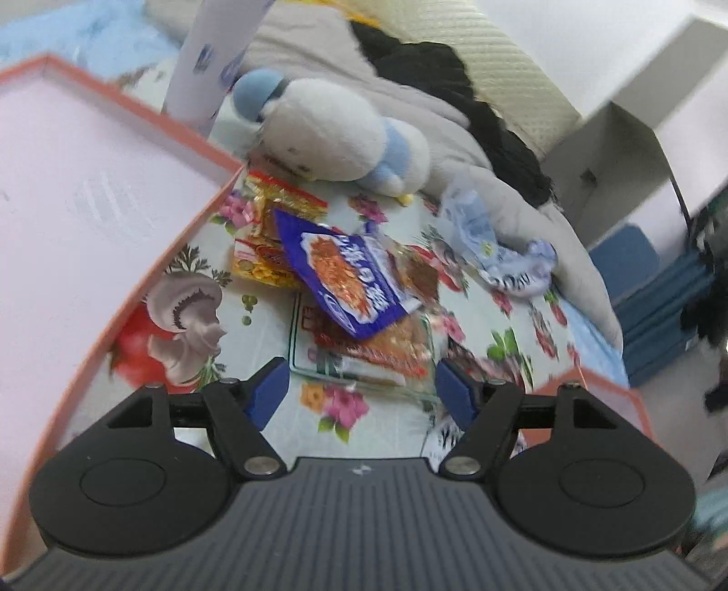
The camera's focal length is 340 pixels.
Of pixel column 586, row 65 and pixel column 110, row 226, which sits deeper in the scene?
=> Pixel column 586, row 65.
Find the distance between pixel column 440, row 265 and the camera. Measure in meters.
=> Roughly 0.453 m.
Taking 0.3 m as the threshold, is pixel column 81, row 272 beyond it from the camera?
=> No.
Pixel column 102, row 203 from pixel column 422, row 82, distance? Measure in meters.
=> Roughly 0.728 m.
